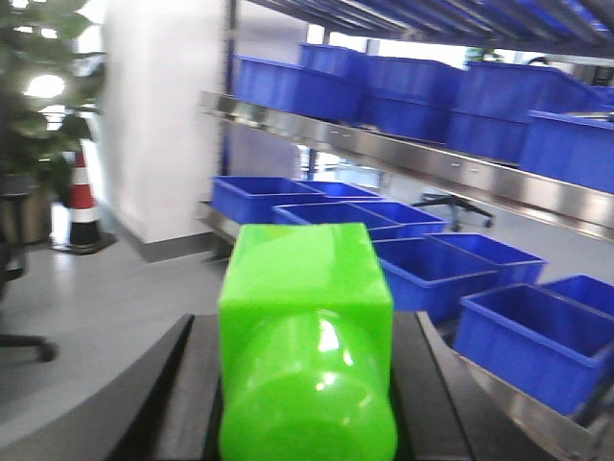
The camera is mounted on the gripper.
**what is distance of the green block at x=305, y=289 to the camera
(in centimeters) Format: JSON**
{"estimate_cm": 8.7}

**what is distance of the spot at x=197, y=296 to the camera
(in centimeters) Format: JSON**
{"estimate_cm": 236.9}

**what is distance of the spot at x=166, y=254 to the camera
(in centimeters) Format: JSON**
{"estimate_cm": 264.4}

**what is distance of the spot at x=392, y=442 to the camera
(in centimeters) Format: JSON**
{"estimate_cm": 7.5}

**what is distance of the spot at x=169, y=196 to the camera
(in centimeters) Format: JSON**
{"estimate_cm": 249.8}

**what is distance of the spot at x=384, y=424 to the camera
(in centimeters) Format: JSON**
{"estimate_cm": 7.5}

